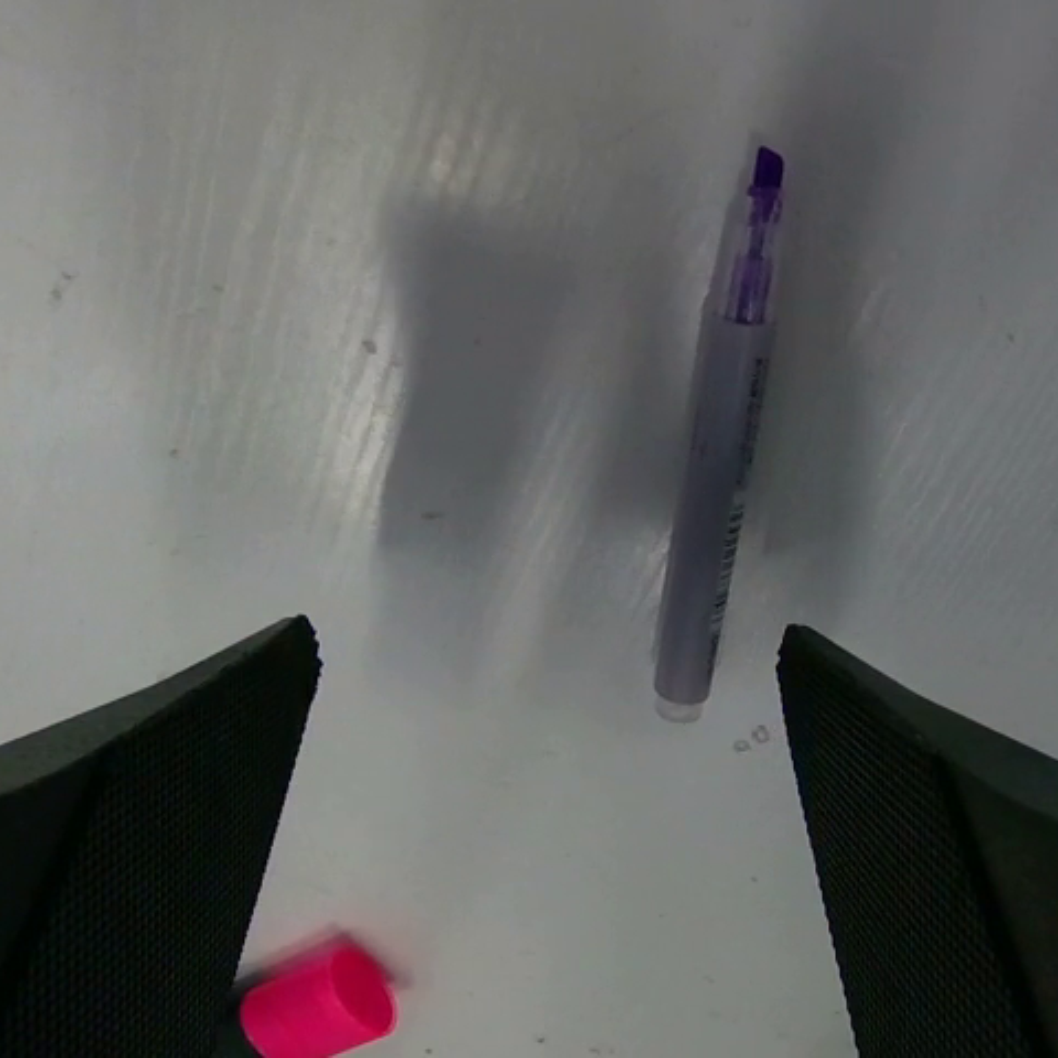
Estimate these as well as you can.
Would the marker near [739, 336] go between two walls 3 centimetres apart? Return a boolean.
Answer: true
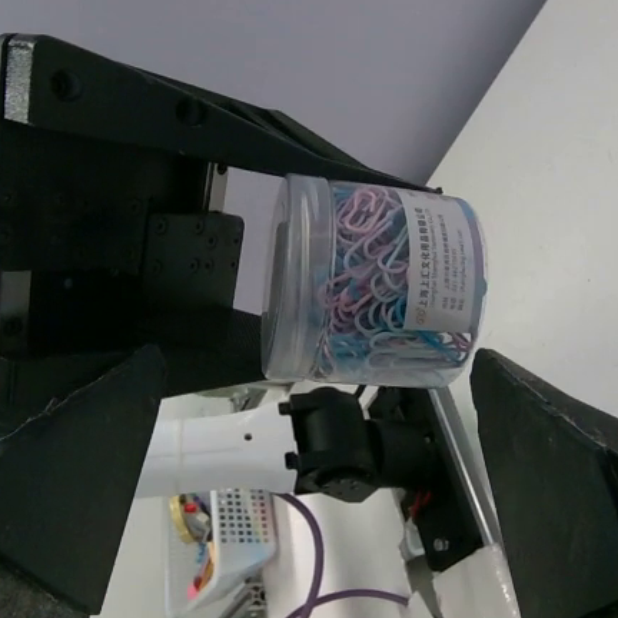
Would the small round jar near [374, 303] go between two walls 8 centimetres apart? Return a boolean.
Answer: true
